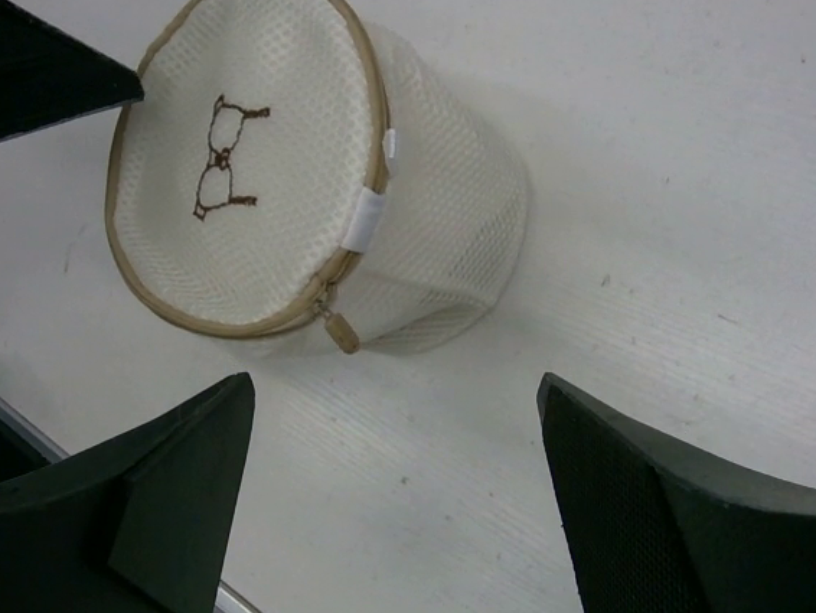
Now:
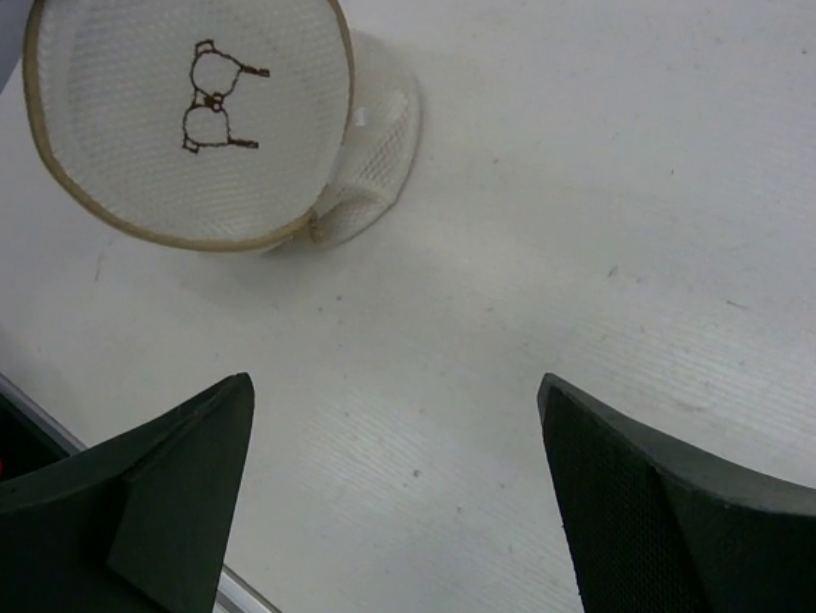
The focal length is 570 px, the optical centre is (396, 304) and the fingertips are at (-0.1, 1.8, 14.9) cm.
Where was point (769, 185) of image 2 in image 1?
[764, 198]
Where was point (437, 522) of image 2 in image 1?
[426, 530]
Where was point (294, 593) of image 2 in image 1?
[280, 597]
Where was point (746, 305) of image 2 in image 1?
[737, 319]
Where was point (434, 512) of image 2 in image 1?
[423, 520]
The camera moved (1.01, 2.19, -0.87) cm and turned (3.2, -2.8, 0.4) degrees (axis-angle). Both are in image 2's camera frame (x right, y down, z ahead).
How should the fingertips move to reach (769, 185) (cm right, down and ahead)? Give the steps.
In image 1: (764, 198)
Lens distortion: small
Corrected for the turn = (764, 198) rotated by (-3.2, 2.8, -0.4) degrees = (801, 225)
Disparity in y = 225 - 185 = 40 px
Pixels from centre = 225 - 304 = -79 px
Depth = (focal length * move down - pixels from centre * move ahead) / disparity = (570 * 2.19 - (-79) * (-0.87)) / 40 = (1248.3 - 68.73) / 40 = 1179.57 / 40 = 29.5 cm
Right of the camera: about 19.6 cm
Down from the camera: about -6.3 cm
From the fingertips = (right, down, depth) - fingertips = (19.6, -6.3, 29.5) - (-0.1, 1.8, 14.9) = (19.7, -8.1, 14.6) cm
If I closed now, would that point be between the fingertips? no
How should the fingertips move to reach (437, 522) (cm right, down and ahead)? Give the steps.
In image 1: (426, 530)
Lens distortion: small
Corrected for the turn = (426, 530) rotated by (-3.2, 2.8, -0.4) degrees = (457, 568)
Disparity in y = 568 - 522 = 46 px
Pixels from centre = 568 - 304 = 264 px
Depth = (focal length * move down - pixels from centre * move ahead) / disparity = (570 * 2.19 - 264 * (-0.87)) / 46 = (1248.3 - (-229.68)) / 46 = 1477.98 / 46 = 32.1 cm
Right of the camera = (x - centre x) * depth / focal length = (437 - 396) * 32.1 / 570 = 2.3 cm
Down from the camera = (y - centre y) * depth / focal length = (522 - 304) * 32.1 / 570 = 12.3 cm
From the fingertips = (right, down, depth) - fingertips = (2.3, 12.3, 32.1) - (-0.1, 1.8, 14.9) = (2.4, 10.5, 17.2) cm
If I closed now, would that point be between the fingertips? no
